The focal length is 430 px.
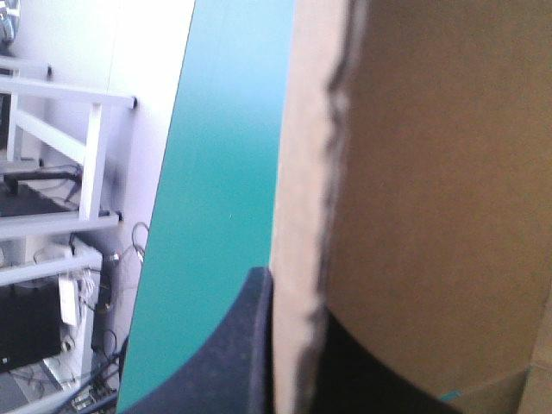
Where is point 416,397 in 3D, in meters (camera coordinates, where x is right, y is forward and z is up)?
(0.020, 0.061, -0.030)

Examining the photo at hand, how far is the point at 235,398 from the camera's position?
0.061 metres

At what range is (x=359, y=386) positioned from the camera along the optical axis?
0.210ft

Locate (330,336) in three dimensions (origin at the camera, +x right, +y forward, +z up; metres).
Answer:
(0.011, 0.081, -0.028)

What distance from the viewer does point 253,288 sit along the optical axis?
3.98 inches

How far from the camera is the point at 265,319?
88 millimetres

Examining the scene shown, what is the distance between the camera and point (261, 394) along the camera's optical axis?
63mm

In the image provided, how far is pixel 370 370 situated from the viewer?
0.226ft

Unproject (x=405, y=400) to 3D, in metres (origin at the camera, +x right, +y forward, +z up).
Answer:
(0.018, 0.059, -0.030)

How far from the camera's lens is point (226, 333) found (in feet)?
0.271

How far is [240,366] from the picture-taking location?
2.79 inches

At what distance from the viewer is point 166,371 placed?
466 millimetres
